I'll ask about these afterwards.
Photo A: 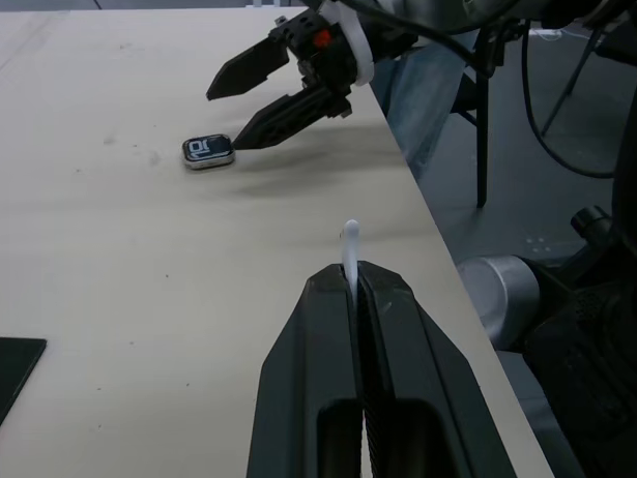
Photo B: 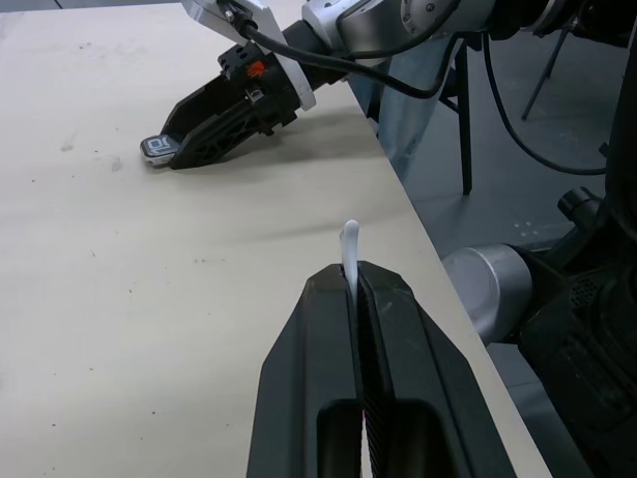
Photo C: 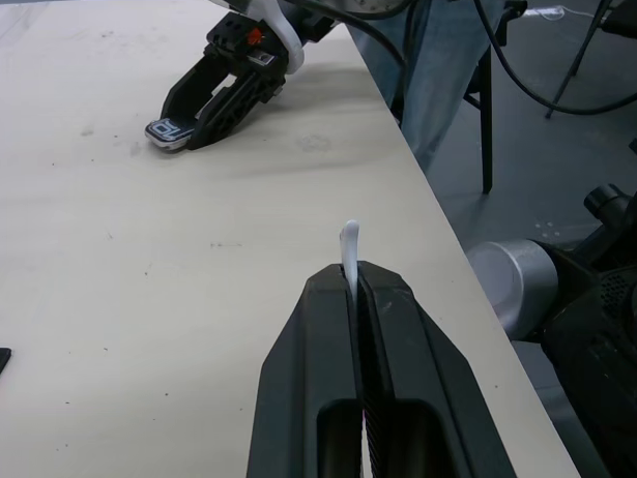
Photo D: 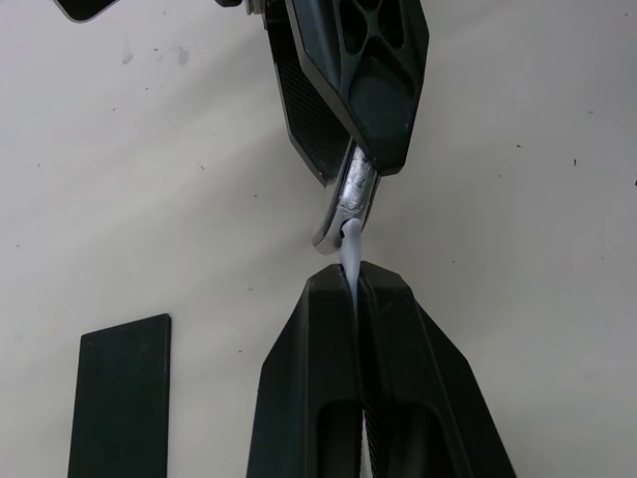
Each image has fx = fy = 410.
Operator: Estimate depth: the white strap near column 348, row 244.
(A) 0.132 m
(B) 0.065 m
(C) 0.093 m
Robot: (C)
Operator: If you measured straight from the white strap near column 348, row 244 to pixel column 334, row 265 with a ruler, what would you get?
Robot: 0.006 m
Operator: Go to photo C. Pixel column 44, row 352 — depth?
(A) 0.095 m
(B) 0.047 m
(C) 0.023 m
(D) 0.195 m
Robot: (D)
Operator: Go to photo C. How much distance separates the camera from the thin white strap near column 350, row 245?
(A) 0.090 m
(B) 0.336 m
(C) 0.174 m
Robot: (A)
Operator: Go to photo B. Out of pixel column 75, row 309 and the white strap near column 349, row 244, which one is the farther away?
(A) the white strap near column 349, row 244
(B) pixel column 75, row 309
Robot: (B)
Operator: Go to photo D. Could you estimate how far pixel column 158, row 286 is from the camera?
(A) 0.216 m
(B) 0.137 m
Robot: (A)
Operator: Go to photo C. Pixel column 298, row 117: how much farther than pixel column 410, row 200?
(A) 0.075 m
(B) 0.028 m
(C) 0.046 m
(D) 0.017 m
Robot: (A)
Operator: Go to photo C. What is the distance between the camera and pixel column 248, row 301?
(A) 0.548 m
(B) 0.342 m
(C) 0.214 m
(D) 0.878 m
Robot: (C)
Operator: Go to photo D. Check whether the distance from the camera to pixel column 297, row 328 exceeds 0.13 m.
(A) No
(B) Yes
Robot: (A)
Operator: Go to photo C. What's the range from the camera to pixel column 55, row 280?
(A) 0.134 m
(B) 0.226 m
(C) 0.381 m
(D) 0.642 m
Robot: (B)
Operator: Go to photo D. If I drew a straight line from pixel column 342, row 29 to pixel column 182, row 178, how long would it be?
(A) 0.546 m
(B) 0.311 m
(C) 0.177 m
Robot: (C)
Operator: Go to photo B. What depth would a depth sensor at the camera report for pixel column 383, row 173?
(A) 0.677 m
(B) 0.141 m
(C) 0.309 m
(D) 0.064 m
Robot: (C)
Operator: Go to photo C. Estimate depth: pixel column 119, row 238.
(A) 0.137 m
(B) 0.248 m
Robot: (B)
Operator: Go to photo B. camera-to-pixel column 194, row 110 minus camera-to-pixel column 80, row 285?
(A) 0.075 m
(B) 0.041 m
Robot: (A)
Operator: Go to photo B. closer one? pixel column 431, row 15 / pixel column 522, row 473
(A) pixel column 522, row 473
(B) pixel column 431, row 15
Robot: (A)
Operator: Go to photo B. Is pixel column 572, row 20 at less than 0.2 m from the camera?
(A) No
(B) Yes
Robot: (A)
